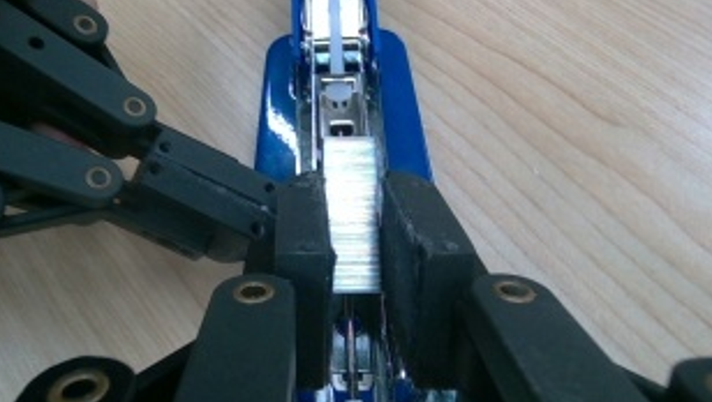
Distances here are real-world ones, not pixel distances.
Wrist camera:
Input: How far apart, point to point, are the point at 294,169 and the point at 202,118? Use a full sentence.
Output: The distance of the point at 294,169 from the point at 202,118 is about 0.045 meters.
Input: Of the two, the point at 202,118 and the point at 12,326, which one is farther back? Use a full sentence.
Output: Between the point at 202,118 and the point at 12,326, the object deeper in the scene is the point at 202,118.
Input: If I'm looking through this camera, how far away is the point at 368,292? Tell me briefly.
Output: The point at 368,292 sits 0.095 meters from the camera.
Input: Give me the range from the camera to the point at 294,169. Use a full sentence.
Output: The estimated depth of the point at 294,169 from the camera is 0.149 meters.
